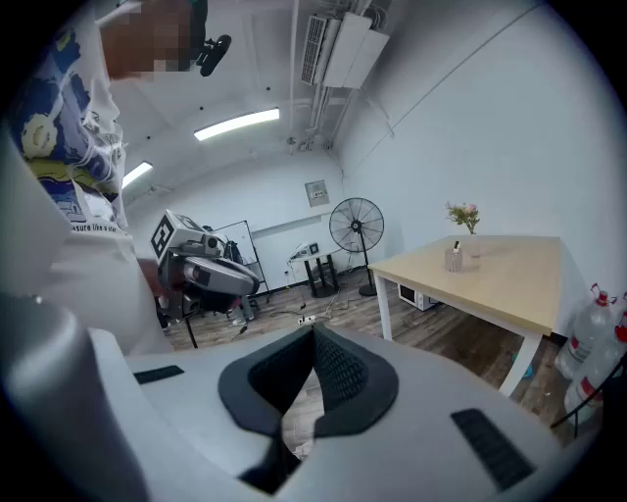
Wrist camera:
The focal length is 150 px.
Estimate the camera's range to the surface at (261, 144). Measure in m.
2.6 meters.
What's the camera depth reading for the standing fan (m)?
2.1 meters.
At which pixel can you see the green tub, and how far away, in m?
Green tub not visible.
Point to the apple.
Not in view.
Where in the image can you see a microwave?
(420, 298)
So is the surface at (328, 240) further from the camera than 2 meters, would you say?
Yes.
